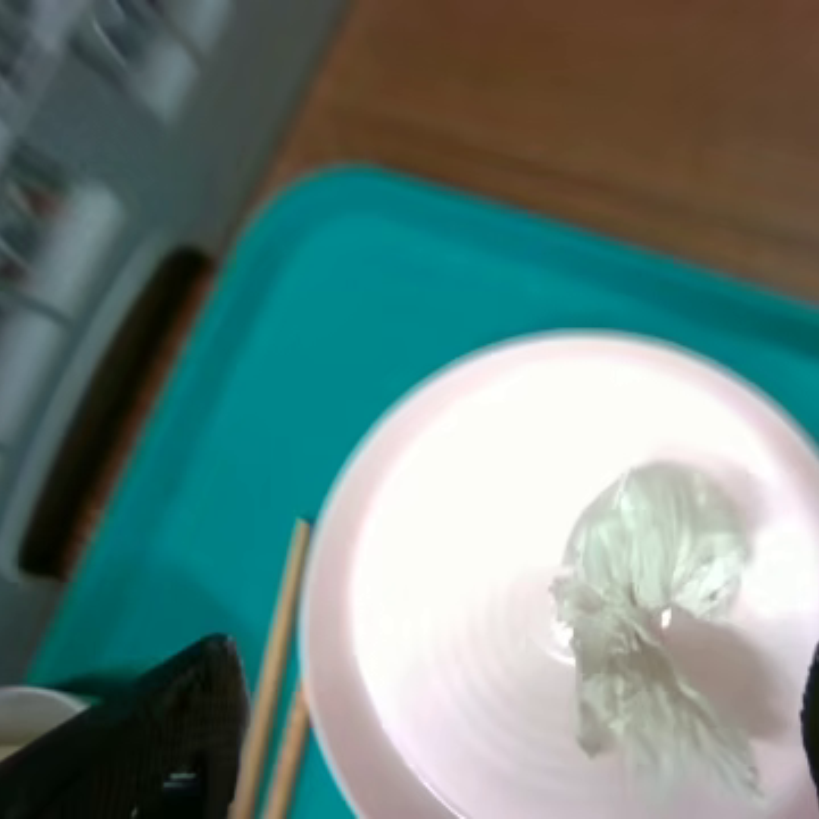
**If the image were cropped to keep only x < width / 2, would the white tissue be cut out?
A) no
B) yes**
B

**Were the white tissue exchanged with an item placed at the very middle of the picture, in which direction, left or right, would the item be carried?
A) left
B) right**
B

